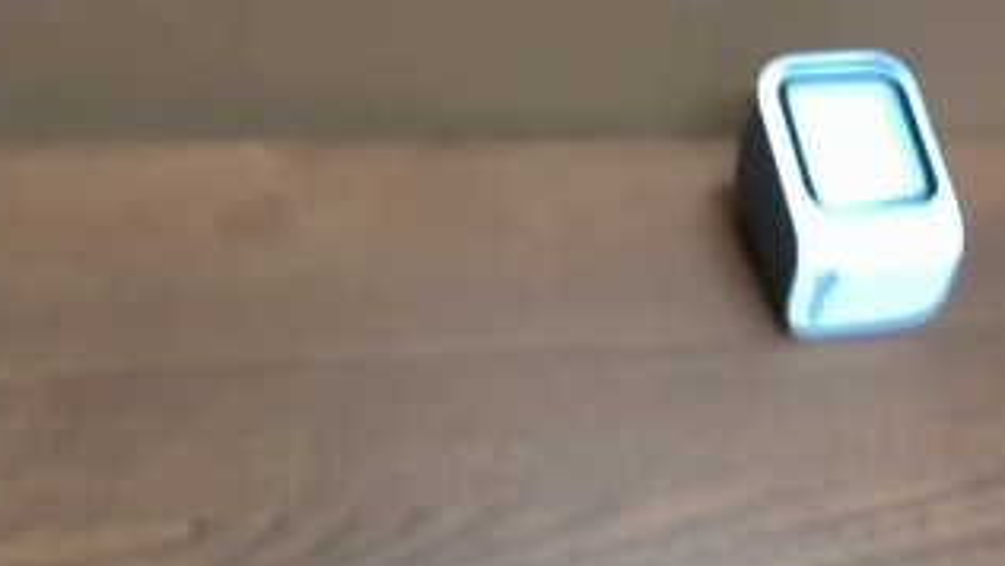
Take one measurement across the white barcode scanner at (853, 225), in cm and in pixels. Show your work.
True size ≈ 14.9 cm
Opposite edges: (796, 55), (888, 330)
Size in pixels = sqrt((888 - 796)^2 + (330 - 55)^2) = 290 px
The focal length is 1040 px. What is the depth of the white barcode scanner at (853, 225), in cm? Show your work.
Depth = focal length * true size / size in pixels = 1040 * 14.9 / 290 = 53.4 cm
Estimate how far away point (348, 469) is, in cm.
46.5
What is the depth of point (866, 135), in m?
0.519
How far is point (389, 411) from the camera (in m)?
0.488
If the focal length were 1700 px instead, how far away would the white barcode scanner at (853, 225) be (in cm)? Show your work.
Depth = focal length * true size / size in pixels = 1700 * 14.9 / 290 = 87.3 cm
